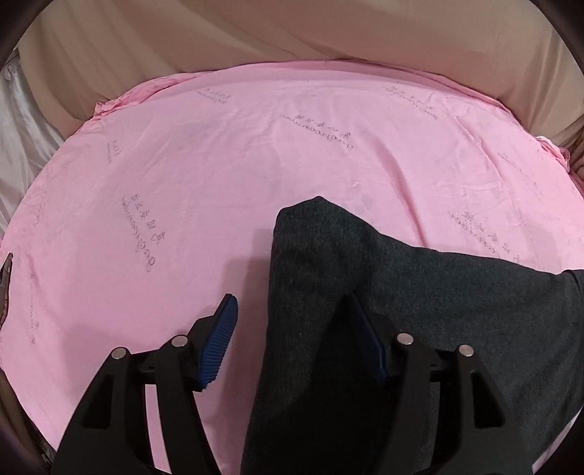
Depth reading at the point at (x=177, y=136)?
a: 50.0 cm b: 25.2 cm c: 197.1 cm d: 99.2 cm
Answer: b
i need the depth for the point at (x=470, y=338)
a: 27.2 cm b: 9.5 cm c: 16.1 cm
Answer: b
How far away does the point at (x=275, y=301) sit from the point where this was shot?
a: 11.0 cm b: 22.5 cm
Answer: a
